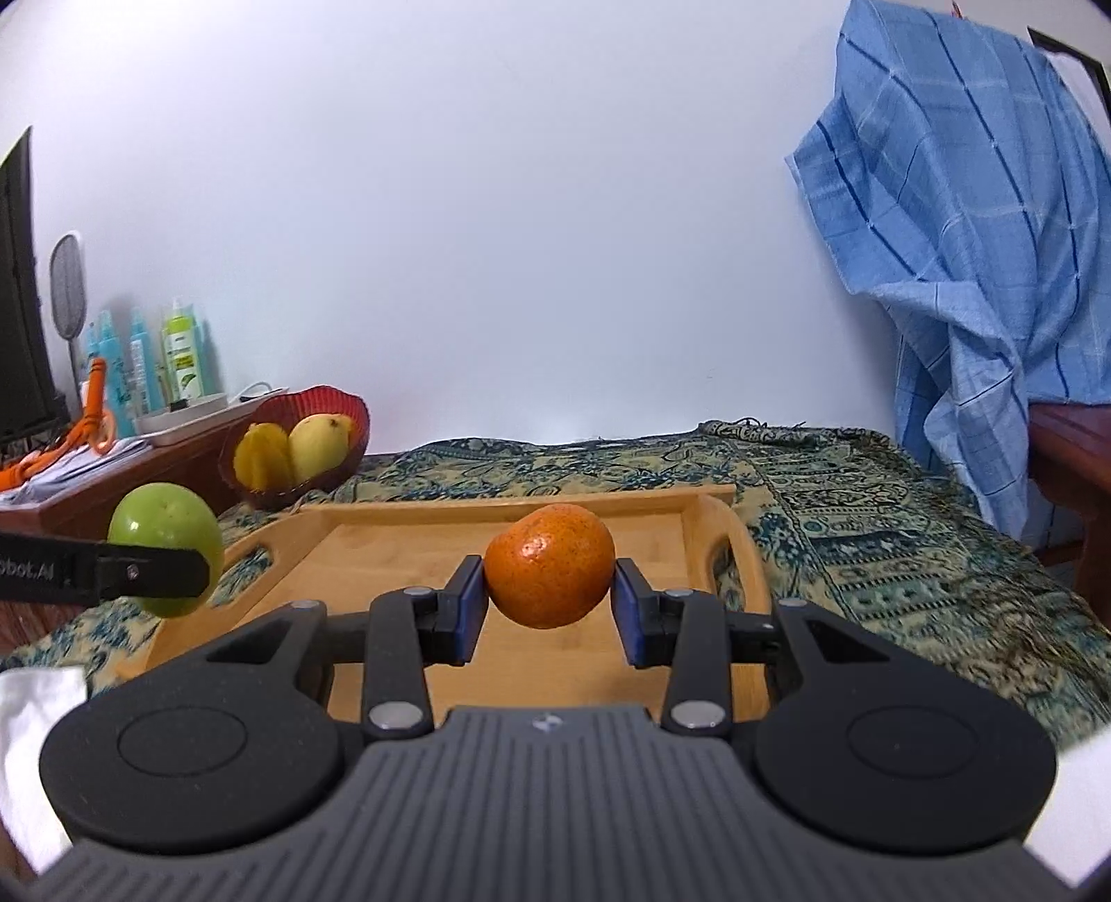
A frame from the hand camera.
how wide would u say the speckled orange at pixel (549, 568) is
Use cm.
It's about 3.6 cm across.
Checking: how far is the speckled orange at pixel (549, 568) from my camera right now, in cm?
The camera is 12.7 cm from the speckled orange at pixel (549, 568).
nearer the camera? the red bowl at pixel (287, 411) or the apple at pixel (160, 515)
The nearer one is the apple.
